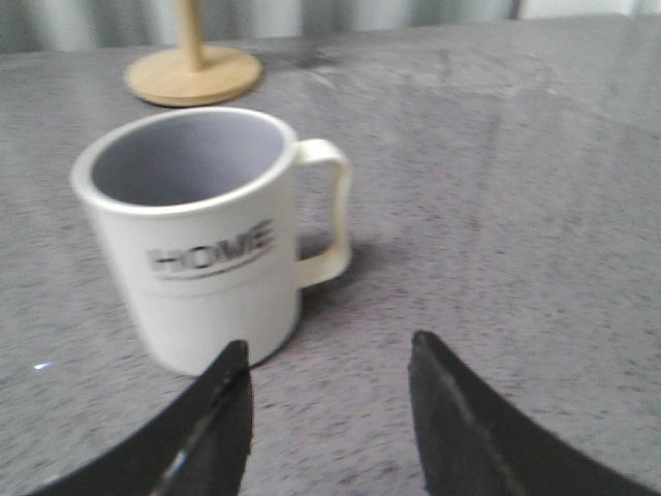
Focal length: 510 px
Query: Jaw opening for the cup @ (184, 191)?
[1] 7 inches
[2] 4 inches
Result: [2]
